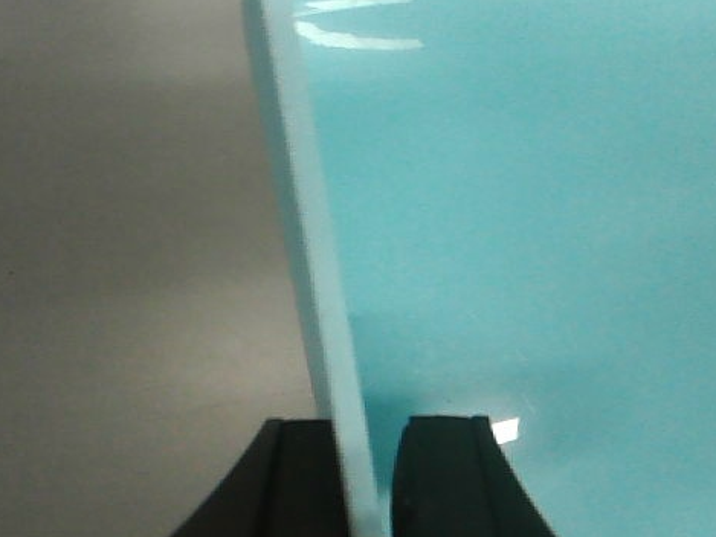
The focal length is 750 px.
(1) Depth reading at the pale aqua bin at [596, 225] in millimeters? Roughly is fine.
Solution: 198 millimetres
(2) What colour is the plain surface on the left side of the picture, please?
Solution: Greyish brown
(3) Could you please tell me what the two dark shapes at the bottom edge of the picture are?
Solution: Gripper fingers
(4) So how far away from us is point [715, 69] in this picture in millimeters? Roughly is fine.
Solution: 210 millimetres
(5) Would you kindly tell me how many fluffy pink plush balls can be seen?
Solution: There are no fluffy pink plush balls in view.
